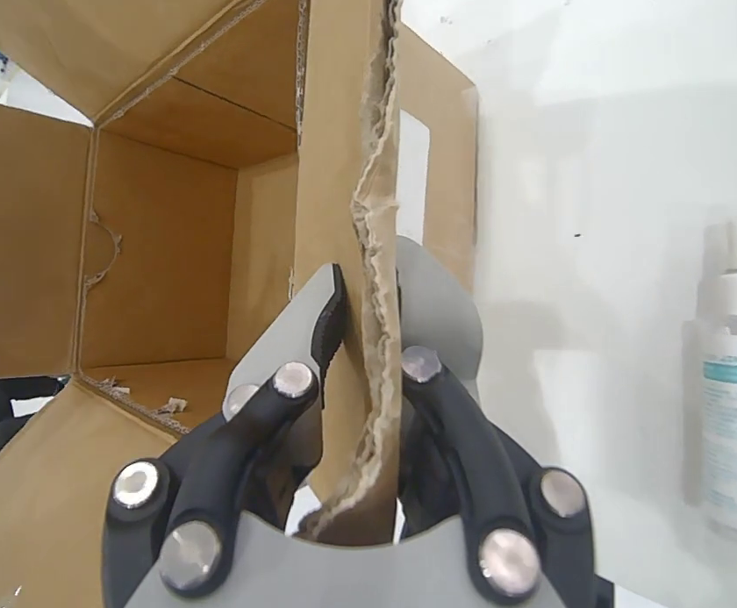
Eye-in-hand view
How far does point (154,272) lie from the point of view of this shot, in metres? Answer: about 0.413 metres
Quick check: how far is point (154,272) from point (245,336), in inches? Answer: about 4.4 inches
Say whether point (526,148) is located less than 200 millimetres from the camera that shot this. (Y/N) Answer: N
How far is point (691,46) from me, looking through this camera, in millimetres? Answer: about 209 millimetres
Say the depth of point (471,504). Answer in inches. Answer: about 2.6 inches
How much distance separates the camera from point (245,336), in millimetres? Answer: about 449 millimetres
